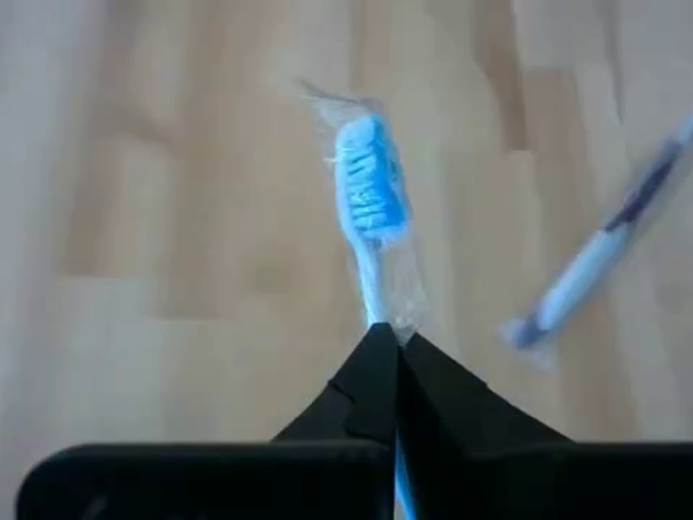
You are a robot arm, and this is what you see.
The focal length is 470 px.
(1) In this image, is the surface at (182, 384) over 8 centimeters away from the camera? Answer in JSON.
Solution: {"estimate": true}
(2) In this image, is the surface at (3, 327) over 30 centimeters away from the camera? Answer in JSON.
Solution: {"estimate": false}
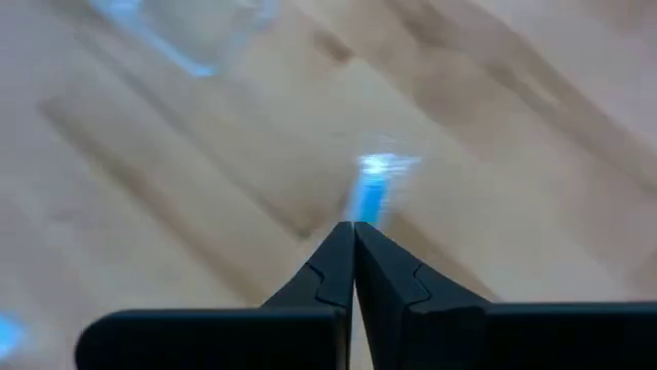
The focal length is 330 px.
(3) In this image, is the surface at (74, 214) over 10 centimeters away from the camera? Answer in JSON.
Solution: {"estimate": true}
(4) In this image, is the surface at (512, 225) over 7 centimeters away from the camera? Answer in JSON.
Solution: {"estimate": true}
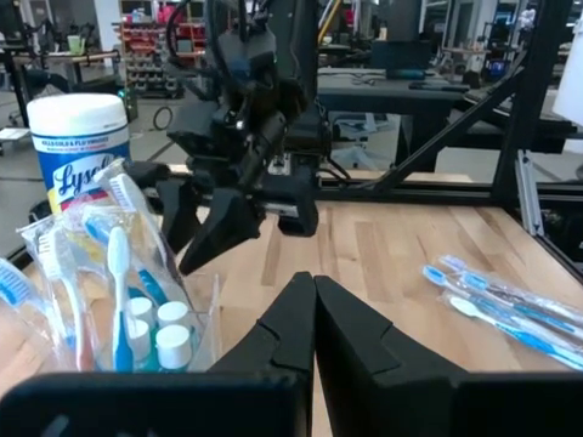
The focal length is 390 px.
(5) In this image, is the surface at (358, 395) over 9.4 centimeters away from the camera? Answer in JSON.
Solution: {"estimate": false}
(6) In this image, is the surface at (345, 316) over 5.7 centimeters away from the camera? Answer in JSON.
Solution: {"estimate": true}
